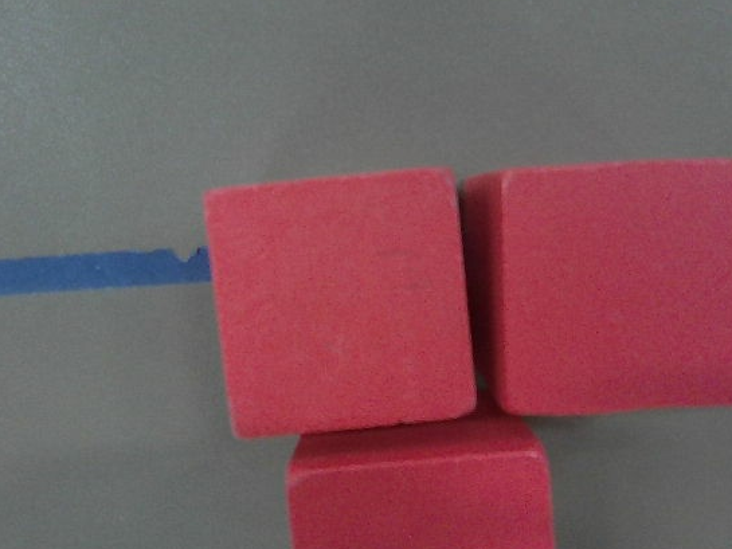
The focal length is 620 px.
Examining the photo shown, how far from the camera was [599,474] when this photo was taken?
180 millimetres

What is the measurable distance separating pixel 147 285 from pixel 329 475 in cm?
8.4

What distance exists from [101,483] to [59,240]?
70 millimetres

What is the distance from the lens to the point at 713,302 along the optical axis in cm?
12.3

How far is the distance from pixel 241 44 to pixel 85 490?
13.3 cm

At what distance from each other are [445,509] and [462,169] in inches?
3.56

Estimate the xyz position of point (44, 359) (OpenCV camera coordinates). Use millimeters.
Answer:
(-90, 24, 177)

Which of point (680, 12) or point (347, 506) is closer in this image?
point (347, 506)

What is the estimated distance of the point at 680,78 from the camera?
0.168 metres

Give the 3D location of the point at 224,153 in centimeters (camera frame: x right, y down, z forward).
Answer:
(-3.8, -3.3, 17.1)

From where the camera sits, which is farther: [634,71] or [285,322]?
[634,71]

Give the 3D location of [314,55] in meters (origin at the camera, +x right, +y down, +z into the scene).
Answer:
(-0.014, -0.059, 0.168)

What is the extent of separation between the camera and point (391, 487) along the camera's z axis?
0.121 metres

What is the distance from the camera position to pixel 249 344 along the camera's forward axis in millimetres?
125

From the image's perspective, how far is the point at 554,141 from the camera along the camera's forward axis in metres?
0.170

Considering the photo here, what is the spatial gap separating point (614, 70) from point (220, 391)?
5.54 inches

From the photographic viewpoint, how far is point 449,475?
0.121 metres

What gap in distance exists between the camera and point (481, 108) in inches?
6.67

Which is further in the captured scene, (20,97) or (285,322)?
(20,97)

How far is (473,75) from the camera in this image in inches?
6.63

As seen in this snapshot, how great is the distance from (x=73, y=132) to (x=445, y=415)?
12.5 cm
